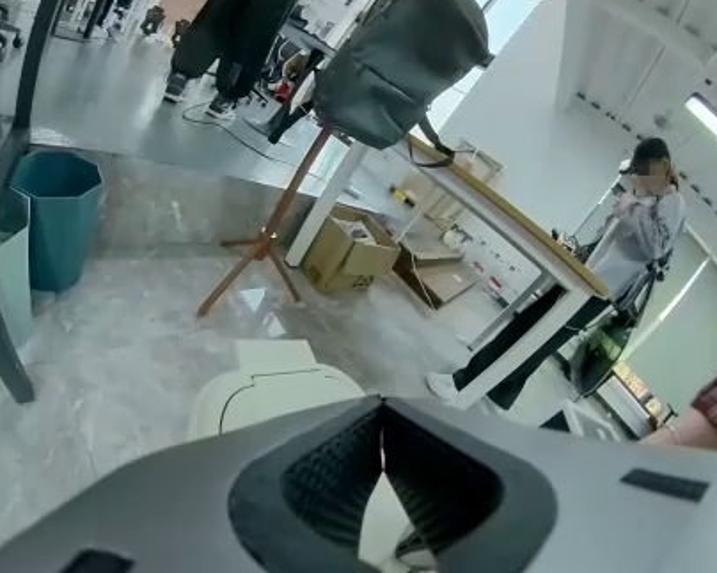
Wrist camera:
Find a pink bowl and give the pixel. No pink bowl in this image.
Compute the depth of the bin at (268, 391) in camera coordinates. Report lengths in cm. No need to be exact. 28
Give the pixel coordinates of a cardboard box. (346, 249)
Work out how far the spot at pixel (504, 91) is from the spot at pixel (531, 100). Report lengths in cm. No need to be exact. 41
